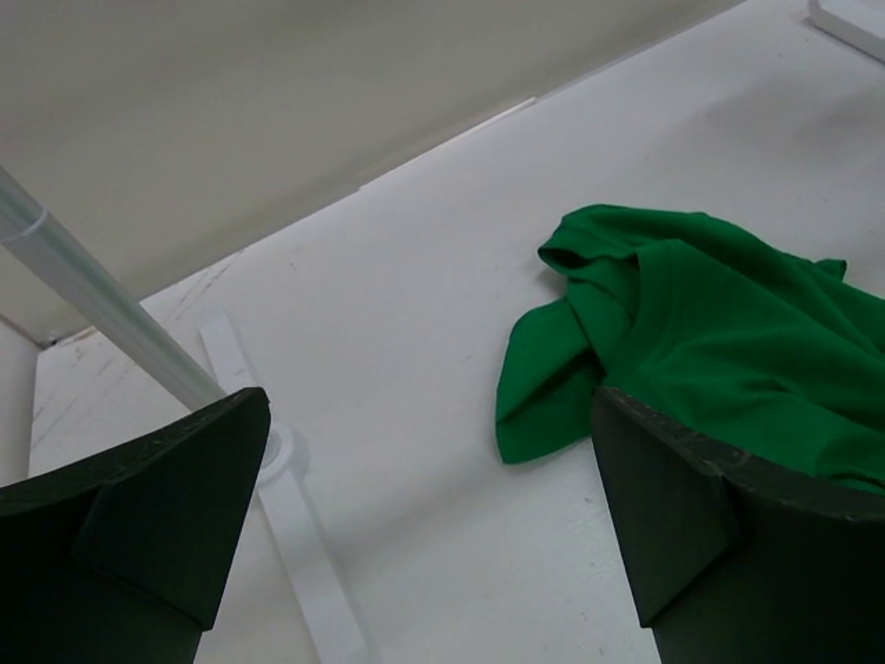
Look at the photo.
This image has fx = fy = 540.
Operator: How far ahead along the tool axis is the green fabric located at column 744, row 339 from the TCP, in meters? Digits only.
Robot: 0.123
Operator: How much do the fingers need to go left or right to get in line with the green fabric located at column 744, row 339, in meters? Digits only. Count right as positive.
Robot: +0.187
